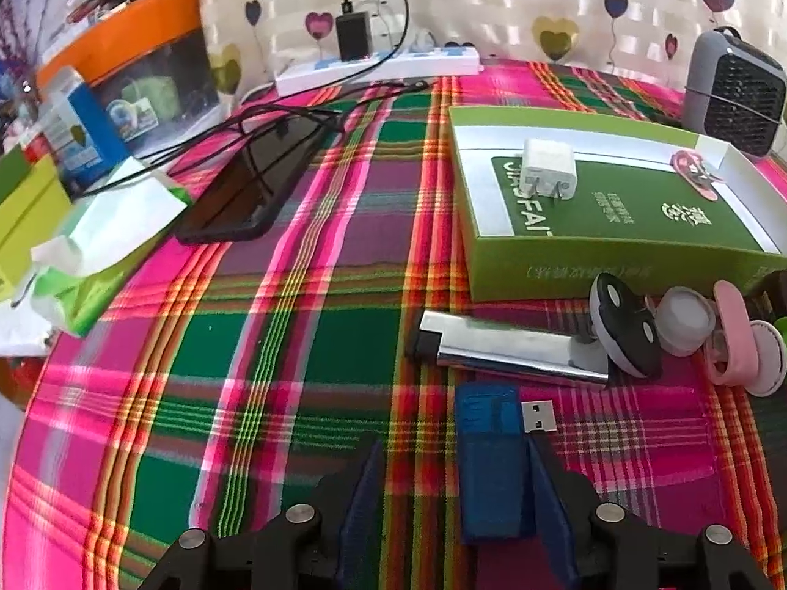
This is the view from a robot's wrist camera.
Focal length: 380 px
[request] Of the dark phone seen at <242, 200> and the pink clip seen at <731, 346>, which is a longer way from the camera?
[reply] The dark phone.
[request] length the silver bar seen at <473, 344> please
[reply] 6.5 cm.
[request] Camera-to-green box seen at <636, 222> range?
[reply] 19.4 cm.
